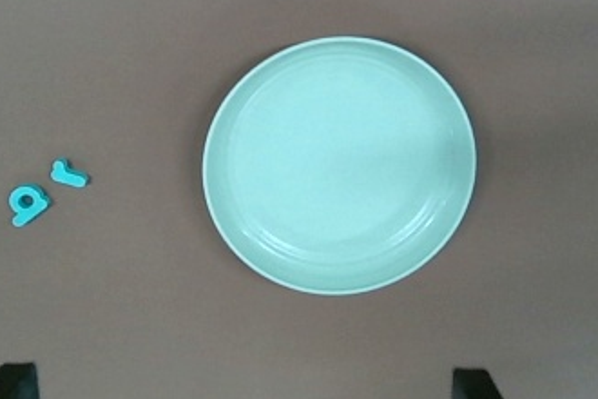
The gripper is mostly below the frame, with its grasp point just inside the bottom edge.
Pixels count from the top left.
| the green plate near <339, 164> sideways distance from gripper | Right 4.6 cm |
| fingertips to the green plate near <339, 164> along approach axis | 36.6 cm |
